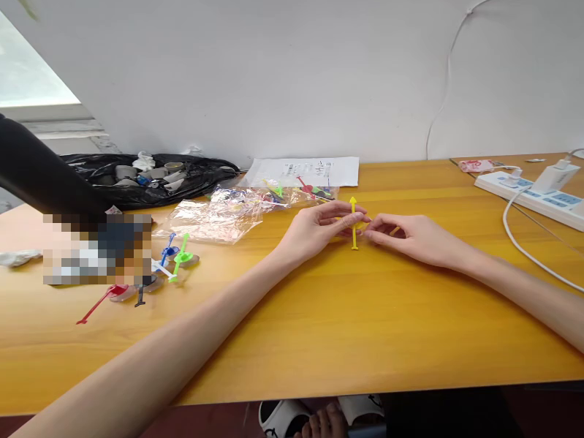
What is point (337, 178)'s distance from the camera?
521 mm

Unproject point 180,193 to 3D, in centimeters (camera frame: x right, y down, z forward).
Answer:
(-22.4, -6.9, 54.0)

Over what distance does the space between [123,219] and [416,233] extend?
0.645 m

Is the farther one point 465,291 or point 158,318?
point 158,318

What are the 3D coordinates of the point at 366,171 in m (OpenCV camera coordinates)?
(0.210, -0.180, 0.631)

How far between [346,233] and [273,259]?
0.408 feet

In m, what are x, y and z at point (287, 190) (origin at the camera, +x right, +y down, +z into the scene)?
(-0.007, -0.077, 0.478)

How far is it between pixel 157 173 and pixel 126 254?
261 millimetres

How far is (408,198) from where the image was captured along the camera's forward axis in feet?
1.418

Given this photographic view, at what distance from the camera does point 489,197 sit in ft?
1.227

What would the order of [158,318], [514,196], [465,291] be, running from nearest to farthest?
1. [465,291]
2. [158,318]
3. [514,196]

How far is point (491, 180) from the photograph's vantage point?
392mm

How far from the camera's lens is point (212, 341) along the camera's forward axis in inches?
8.82

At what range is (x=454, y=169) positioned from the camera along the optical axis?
502mm

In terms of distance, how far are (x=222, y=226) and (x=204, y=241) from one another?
0.138ft

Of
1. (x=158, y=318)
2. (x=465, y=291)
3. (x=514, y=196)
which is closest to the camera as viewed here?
(x=465, y=291)

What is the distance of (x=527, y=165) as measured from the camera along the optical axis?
0.476m

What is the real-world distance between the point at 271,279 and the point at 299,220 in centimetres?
9.9

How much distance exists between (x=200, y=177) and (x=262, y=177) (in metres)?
0.128

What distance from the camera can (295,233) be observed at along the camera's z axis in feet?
0.955

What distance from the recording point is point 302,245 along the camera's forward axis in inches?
11.07

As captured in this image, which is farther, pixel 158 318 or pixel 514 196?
pixel 514 196
